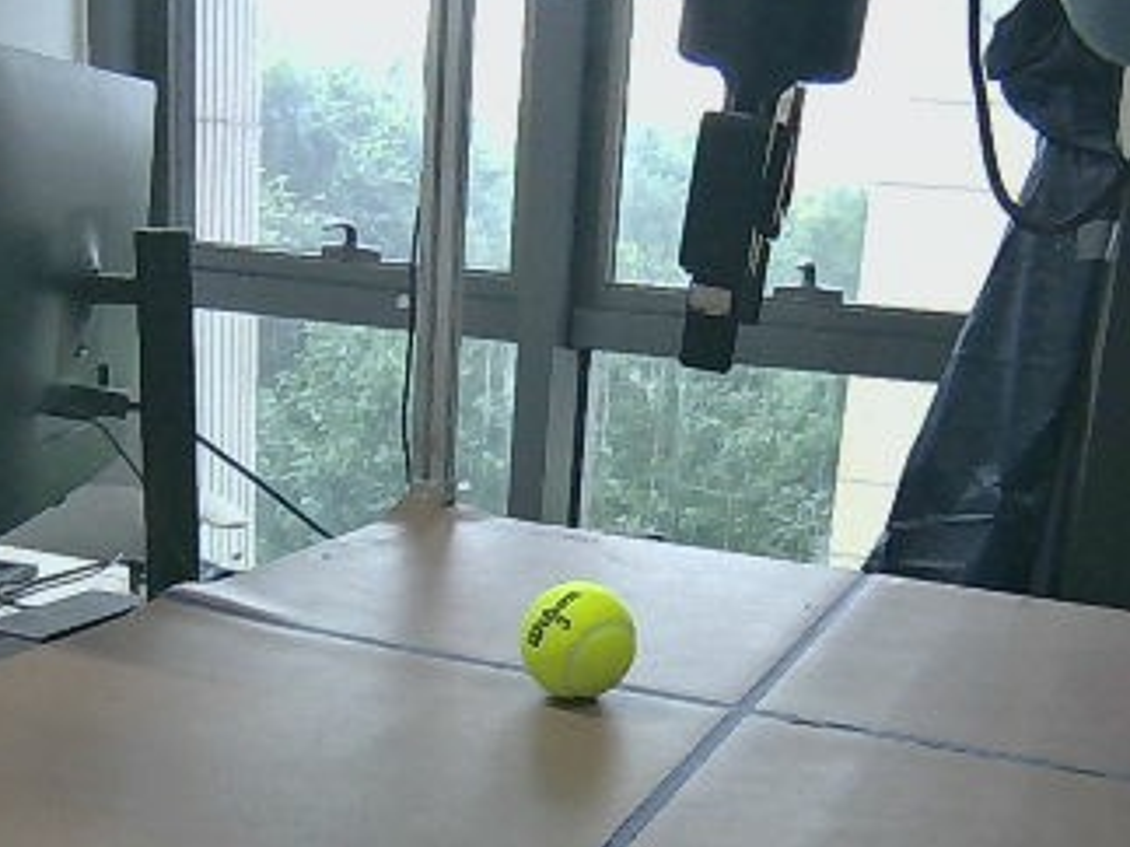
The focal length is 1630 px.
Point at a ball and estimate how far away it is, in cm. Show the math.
Pixel: (578, 635)
Opposite edges: (578, 582), (578, 698)
Size in the image = 698 − 582 = 116 px
Physical size ≈ 6.6 cm
Depth = focal length × physical size ÷ size in the image = 1630 × 6.6 ÷ 116 = 92.7 cm
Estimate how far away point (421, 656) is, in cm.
100.7
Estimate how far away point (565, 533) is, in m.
1.383
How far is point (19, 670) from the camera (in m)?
0.932
